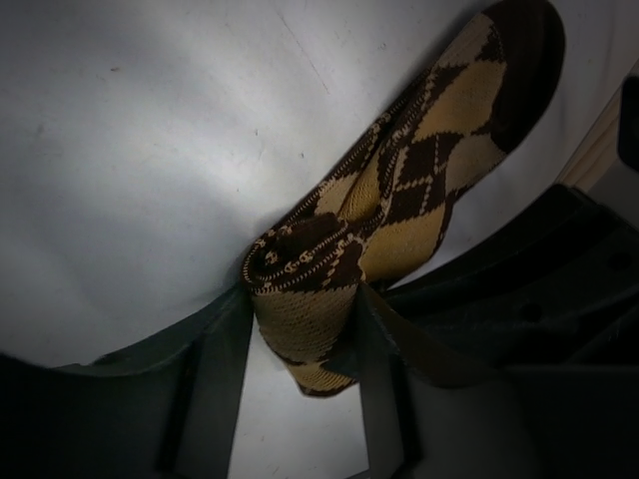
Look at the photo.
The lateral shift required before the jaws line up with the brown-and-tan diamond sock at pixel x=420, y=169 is 4.6cm to the right.
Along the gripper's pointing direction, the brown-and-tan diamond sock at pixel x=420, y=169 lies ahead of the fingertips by 4.0cm.
